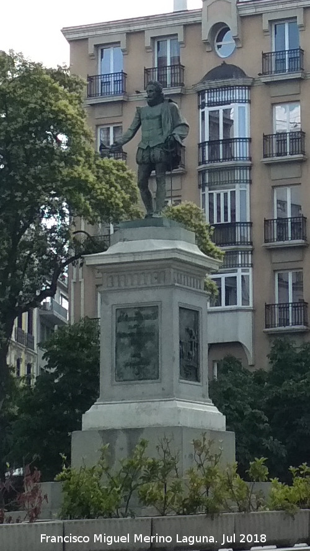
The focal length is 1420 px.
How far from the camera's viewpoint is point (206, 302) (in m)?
21.4

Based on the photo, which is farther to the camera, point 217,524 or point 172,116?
point 172,116

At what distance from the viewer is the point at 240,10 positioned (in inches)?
2232

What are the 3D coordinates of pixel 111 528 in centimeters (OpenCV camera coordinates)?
(-48, 285, 1598)

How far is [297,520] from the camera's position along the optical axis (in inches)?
675

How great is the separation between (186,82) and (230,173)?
4.75 metres

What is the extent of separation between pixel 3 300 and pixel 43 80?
20.2 ft

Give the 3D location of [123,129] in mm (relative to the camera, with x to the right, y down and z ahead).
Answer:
(-1304, -5950, 58094)

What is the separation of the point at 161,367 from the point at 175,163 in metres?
3.62

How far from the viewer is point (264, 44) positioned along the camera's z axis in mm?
56562

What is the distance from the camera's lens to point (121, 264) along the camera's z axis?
20750 mm

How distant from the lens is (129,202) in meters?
41.1

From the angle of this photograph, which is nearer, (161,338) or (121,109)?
(161,338)

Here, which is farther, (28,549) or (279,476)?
(279,476)

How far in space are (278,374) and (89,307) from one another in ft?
44.3

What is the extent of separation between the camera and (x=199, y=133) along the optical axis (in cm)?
5675

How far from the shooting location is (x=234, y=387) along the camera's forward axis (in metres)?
42.0

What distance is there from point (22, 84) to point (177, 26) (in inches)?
794

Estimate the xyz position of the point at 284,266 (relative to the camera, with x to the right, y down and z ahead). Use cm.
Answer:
(498, -36, 5450)

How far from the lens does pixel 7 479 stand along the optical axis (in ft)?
57.4

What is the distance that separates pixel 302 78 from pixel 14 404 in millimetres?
19636

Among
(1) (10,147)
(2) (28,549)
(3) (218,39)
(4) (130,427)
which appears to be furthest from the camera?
(3) (218,39)

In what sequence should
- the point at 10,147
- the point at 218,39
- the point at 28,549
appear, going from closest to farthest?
1. the point at 28,549
2. the point at 10,147
3. the point at 218,39
